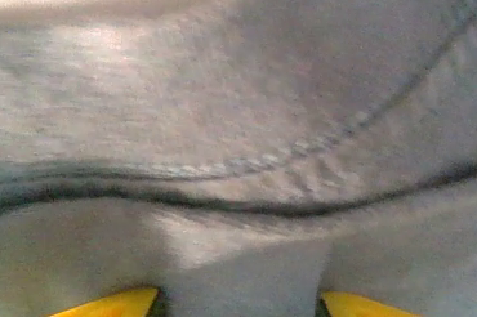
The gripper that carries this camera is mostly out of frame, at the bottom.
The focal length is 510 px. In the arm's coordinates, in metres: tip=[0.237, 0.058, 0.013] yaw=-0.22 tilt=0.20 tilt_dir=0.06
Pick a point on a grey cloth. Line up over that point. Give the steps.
Grey cloth: pixel (409, 123)
Spot straight below the gripper: (236, 300)
Error right in the picture: about 0.029 m
Error up in the picture: about 0.036 m
Picture right, in the arm's axes = (cos(yaw), sin(yaw)) = (cos(-0.22), sin(-0.22)) = (0.976, -0.218)
Picture up, in the arm's axes = (-sin(yaw), cos(yaw)) = (0.218, 0.976)
Move = error right * picture right + error up * picture up = 0.029 * (0.976, -0.218) + 0.036 * (0.218, 0.976) = (0.036, 0.029) m
Goal = tip + move = (0.237, 0.058) + (0.036, 0.029) = (0.273, 0.087) m
Distance to move = sqrt(0.036^2 + 0.029^2) = 0.046 m
Lined up before the move (within 0.02 m)? 0.046 >= 0.02, so no
